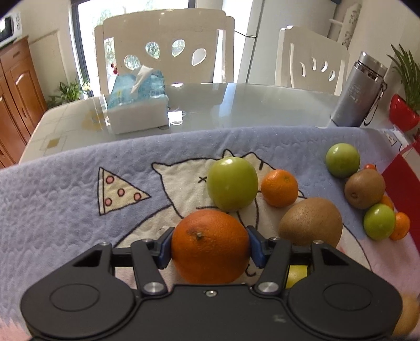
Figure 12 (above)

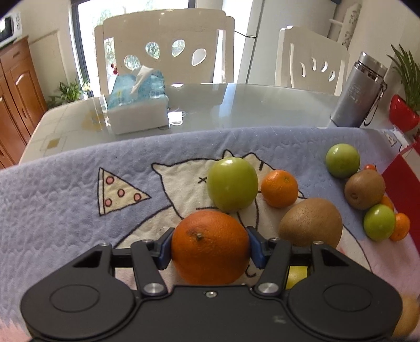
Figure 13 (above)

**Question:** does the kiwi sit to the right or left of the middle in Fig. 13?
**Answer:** right

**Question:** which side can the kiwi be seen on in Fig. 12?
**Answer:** right

